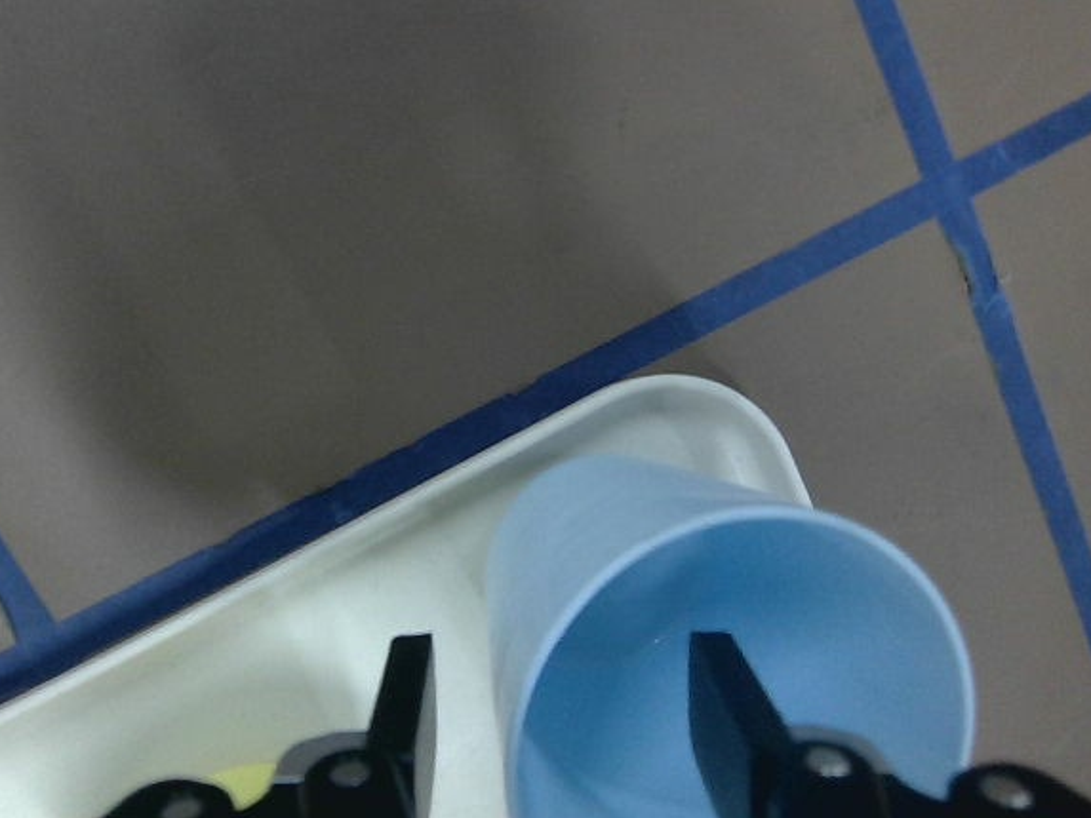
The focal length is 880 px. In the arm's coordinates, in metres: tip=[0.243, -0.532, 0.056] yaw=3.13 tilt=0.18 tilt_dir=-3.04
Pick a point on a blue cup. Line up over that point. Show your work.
Blue cup: at (621, 554)
Spot straight below the gripper: (505, 581)
Error right in the picture ≈ 0.009 m
Error up in the picture ≈ 0.026 m
Picture right, in the arm's axes = (cos(yaw), sin(yaw)) = (cos(3.13), sin(3.13)) = (-1.000, 0.012)
Picture up, in the arm's axes = (-sin(yaw), cos(yaw)) = (-0.012, -1.000)
Move = error right * picture right + error up * picture up = 0.009 * (-1.000, 0.012) + 0.026 * (-0.012, -1.000) = (-0.009, -0.026) m
Target = tip + move = (0.243, -0.532) + (-0.009, -0.026) = (0.234, -0.558) m
Length of the move = sqrt((-0.009)^2 + (-0.026)^2) = 0.028 m
Lined up before moving (within 0.02 m)? 0.028 >= 0.02, so no
